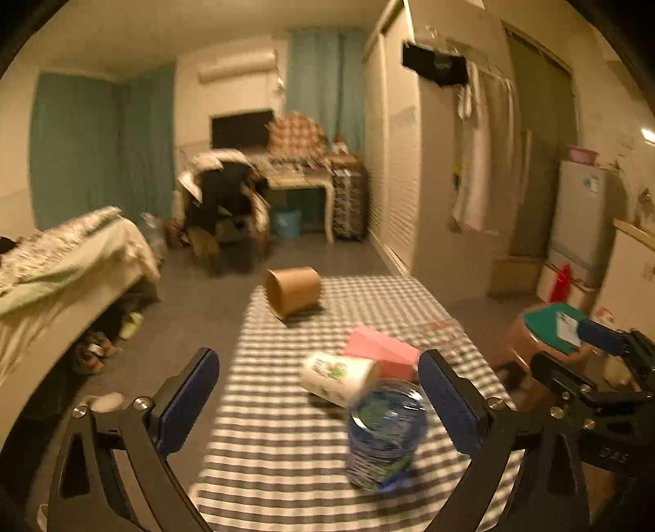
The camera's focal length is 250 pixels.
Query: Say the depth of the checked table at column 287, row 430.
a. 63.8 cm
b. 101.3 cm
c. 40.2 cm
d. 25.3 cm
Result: d
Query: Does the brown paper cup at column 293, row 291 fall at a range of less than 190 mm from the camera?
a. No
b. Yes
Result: a
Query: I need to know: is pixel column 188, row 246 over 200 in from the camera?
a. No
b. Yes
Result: a
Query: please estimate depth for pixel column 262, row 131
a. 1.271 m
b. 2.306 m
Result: b
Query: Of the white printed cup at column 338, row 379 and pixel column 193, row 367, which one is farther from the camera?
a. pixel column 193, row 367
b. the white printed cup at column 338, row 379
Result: b
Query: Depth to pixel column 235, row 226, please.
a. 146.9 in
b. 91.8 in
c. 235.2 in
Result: b
